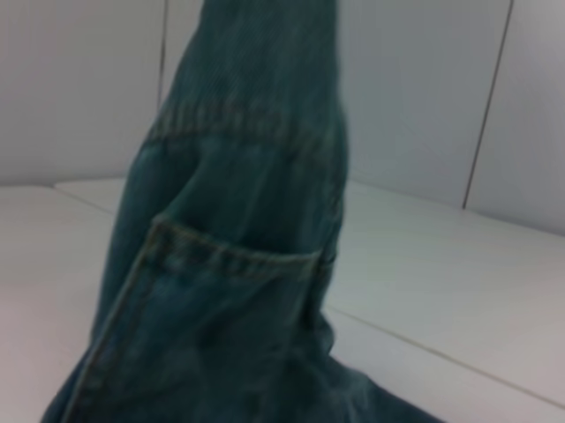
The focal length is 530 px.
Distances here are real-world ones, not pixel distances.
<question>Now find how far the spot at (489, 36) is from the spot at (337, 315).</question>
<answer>69.7 centimetres</answer>
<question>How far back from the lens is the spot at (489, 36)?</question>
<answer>94.0 centimetres</answer>
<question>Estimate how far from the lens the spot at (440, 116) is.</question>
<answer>100.8 centimetres</answer>
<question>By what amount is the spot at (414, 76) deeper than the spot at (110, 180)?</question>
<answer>17.7 centimetres</answer>
